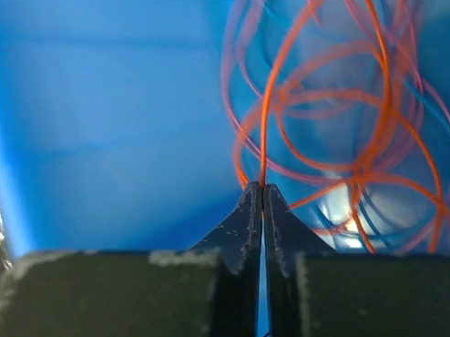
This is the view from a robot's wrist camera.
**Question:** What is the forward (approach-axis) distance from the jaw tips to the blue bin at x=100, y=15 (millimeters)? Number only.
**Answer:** 44

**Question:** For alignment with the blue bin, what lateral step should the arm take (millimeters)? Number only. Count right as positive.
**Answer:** -62

